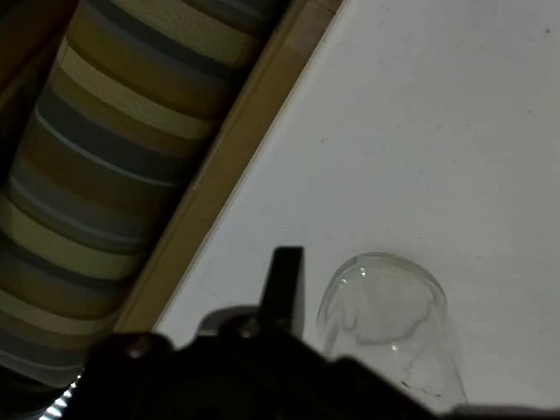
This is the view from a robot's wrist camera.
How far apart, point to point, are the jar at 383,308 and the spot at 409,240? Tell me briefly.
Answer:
7.1 cm
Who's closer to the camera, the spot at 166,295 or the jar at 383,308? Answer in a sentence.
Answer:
Pretty sure it's the jar at 383,308.
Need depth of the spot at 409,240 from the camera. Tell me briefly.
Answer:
Looks like 41.8 cm.
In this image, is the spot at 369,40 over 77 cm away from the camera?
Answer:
no
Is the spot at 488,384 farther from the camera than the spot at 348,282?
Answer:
yes
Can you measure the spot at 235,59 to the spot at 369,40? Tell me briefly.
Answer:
roughly 11.4 cm
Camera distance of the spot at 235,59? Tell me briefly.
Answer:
Close to 44.0 cm.
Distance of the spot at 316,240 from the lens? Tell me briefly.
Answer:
Somewhere near 42.6 cm.
